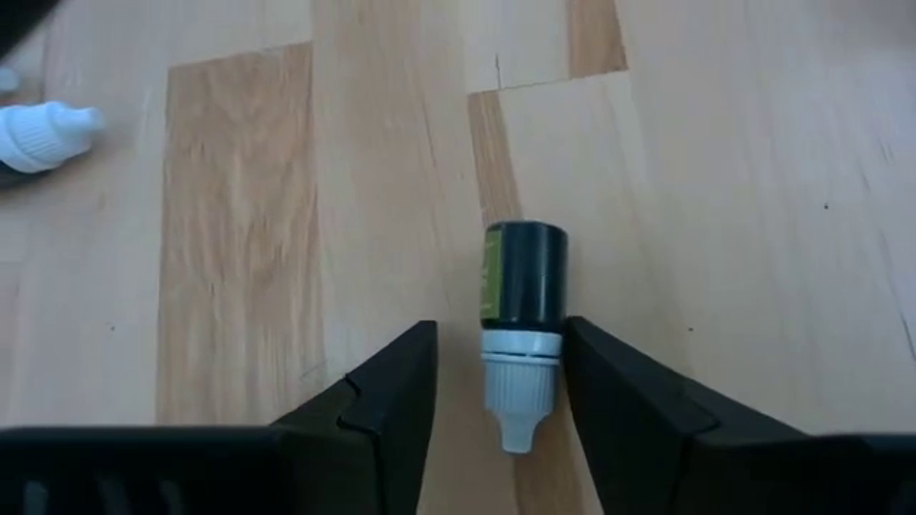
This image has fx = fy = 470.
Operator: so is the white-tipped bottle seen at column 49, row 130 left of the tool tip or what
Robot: Yep.
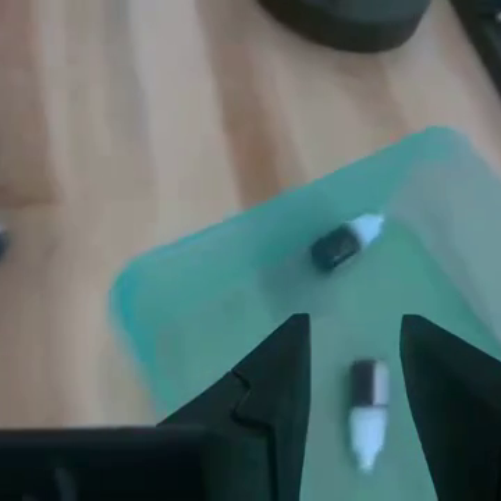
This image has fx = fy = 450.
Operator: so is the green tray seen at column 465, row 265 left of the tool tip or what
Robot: Nope.
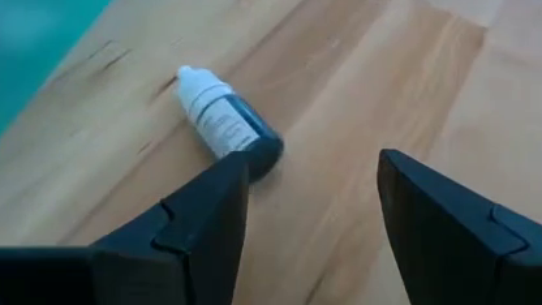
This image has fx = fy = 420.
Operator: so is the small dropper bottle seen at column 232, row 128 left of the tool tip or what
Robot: Yep.
